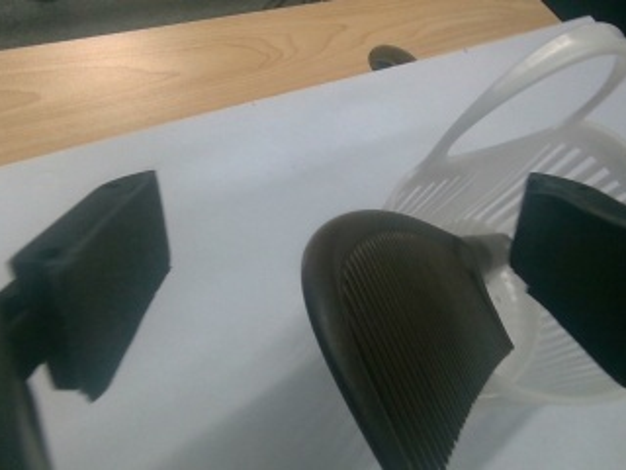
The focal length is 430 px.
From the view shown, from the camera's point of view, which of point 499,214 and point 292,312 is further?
point 499,214

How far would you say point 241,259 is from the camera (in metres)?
0.216

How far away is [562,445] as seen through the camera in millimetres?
215

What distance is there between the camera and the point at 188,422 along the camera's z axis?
0.177 m

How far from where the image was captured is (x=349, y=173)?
260 millimetres

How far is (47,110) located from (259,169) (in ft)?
0.428

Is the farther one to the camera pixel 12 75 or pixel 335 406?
pixel 12 75

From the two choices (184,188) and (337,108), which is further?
(337,108)

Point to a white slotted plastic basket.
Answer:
(503, 185)

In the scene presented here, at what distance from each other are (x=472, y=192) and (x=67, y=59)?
25.8 cm

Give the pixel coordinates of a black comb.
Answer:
[407, 331]

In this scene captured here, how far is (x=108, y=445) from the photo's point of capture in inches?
6.53

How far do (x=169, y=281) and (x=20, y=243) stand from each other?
2.66 inches

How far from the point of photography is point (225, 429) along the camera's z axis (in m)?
0.179

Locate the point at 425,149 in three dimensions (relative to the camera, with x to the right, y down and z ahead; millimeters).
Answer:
(76, -57, 285)

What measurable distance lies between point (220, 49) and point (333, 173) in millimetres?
135

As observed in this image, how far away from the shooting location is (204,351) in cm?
19.1

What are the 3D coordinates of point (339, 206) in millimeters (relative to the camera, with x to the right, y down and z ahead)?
(15, -16, 247)

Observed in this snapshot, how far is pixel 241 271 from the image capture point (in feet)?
0.698
